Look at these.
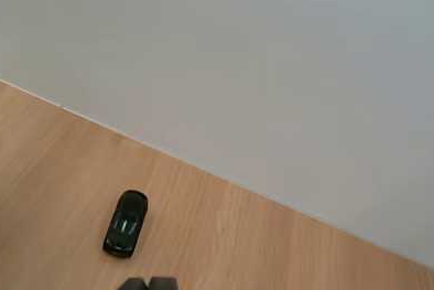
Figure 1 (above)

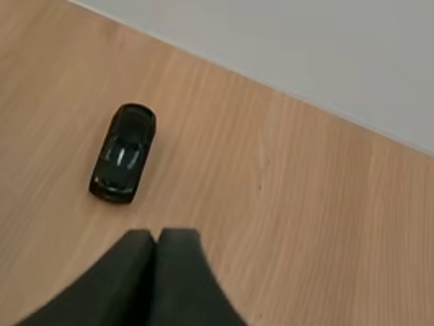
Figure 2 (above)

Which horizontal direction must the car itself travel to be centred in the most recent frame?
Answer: right
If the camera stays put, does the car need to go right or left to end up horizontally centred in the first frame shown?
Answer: right
